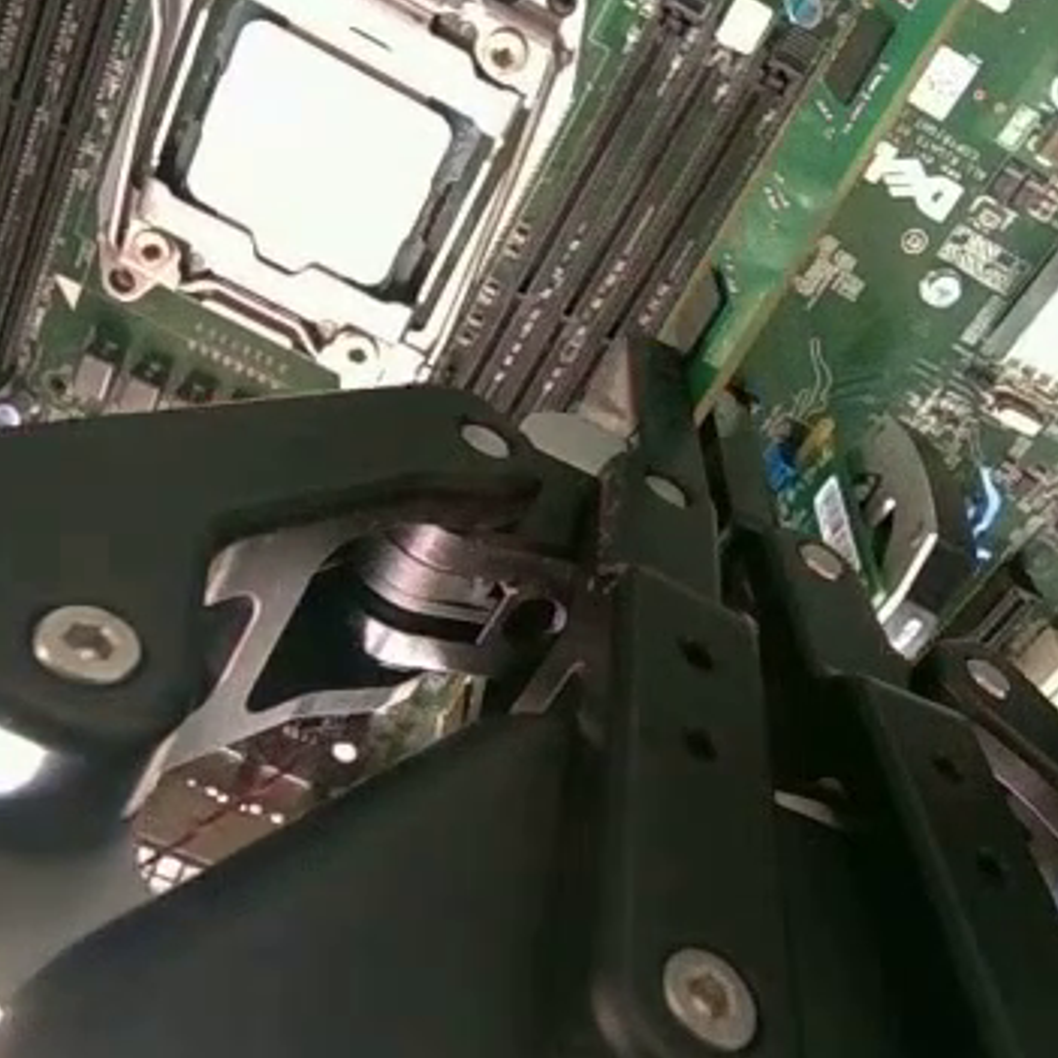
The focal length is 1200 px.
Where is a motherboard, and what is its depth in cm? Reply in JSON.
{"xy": [1050, 161], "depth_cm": 22.5}
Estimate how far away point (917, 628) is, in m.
0.199
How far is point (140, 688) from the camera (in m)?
0.073
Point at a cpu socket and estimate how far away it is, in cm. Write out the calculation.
Position in the image: (339, 125)
Edges: (152, 30), (513, 211)
Apparent size = √((513 - 152)² + (211 - 30)²) = 404 px
Physical size ≈ 7.6 cm
Depth = focal length × physical size / apparent size = 1200 × 7.6 / 404 = 22.6 cm
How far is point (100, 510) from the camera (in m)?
0.085
